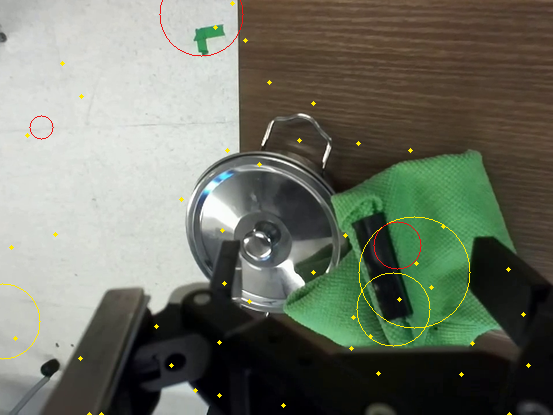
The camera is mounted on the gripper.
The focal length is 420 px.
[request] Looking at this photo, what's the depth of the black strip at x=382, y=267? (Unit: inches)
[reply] 8.3
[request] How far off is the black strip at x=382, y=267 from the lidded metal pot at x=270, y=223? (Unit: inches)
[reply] 3.1
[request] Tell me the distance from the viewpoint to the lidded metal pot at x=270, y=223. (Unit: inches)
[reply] 10.3
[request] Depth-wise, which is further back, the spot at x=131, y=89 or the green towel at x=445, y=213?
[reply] spot at x=131, y=89
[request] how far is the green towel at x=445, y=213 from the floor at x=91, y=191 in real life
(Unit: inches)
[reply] 48.3
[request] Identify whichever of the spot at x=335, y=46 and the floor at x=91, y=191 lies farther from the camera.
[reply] floor at x=91, y=191
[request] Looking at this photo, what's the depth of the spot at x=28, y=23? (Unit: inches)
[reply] 44.2
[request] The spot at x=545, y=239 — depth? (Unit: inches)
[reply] 9.4
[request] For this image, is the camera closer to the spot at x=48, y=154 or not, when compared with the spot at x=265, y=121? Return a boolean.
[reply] False
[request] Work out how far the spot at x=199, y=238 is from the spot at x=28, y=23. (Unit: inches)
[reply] 45.1
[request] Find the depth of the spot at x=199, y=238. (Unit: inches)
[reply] 10.9
